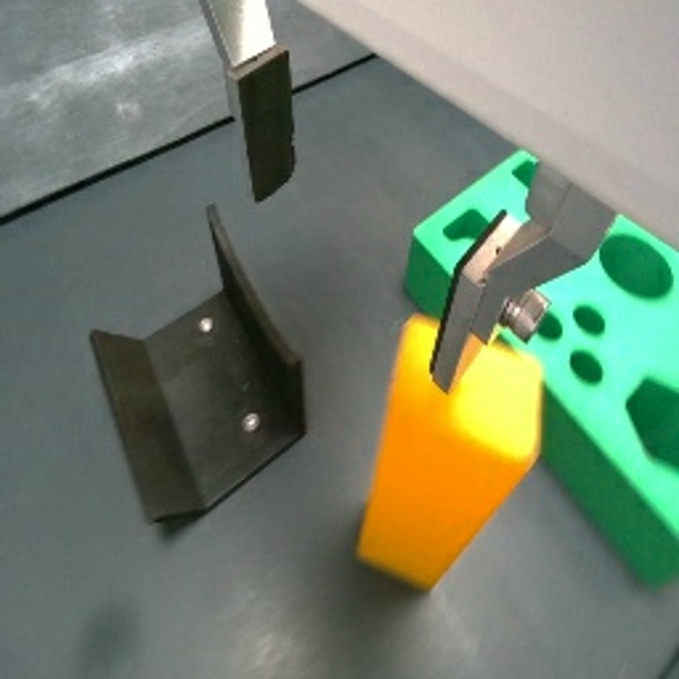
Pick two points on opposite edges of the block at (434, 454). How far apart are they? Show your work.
True size ≈ 5.1 cm
Edges: (381, 444), (524, 473)
Apparent size = √((524 - 381)² + (473 - 444)²) = 146 px
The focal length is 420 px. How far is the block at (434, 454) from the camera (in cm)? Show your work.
Distance from the camera = focal length × true size / apparent size = 420 × 5.1 / 146 = 14.7 cm
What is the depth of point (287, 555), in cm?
26.1
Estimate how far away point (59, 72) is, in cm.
38.8
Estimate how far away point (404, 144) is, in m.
0.446
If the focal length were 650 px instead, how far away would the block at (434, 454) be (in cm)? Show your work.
Distance from the camera = focal length × true size / apparent size = 650 × 5.1 / 146 = 22.7 cm
